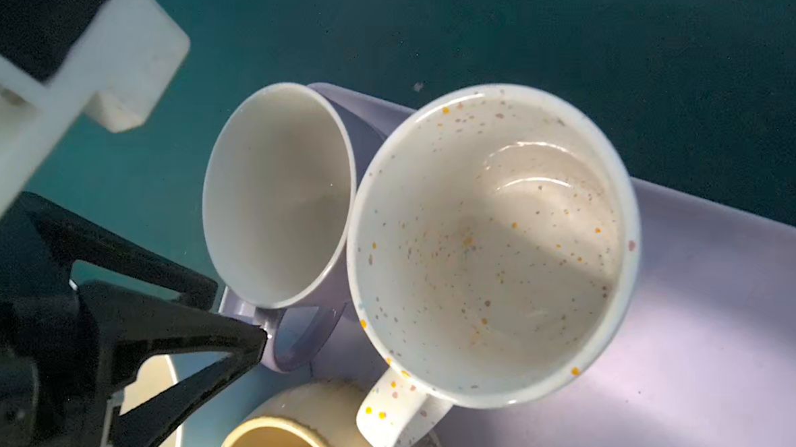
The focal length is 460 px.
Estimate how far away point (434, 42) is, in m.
0.249
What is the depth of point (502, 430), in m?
0.226
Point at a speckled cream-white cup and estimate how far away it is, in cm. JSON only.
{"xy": [493, 230], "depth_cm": 22.6}
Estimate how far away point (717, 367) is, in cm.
18.1
